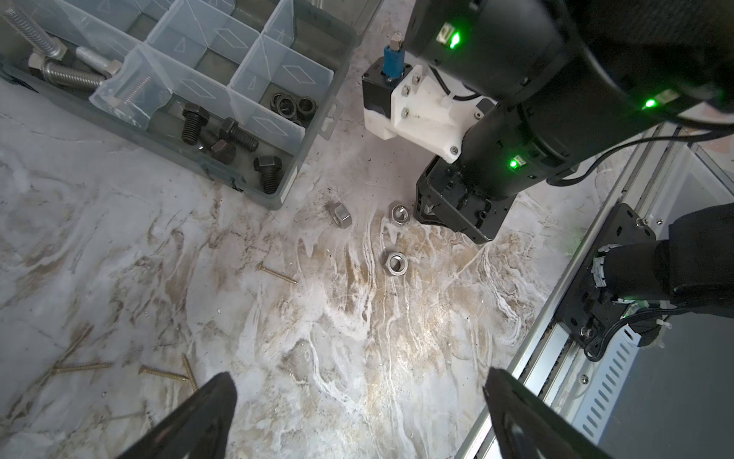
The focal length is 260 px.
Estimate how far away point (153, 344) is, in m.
0.228
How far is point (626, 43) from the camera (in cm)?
9.4
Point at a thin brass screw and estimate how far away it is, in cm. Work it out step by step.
Location: (261, 266)
Edge pixels: (258, 265), (295, 284)
Size in the image = sqrt((295 - 258)^2 + (284 - 265)^2) = 42 px
Physical size: about 3.9 cm
Distance from the camera = focal length * physical size / size in the image = 260 * 3.9 / 42 = 24.1 cm
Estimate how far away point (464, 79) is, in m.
0.112
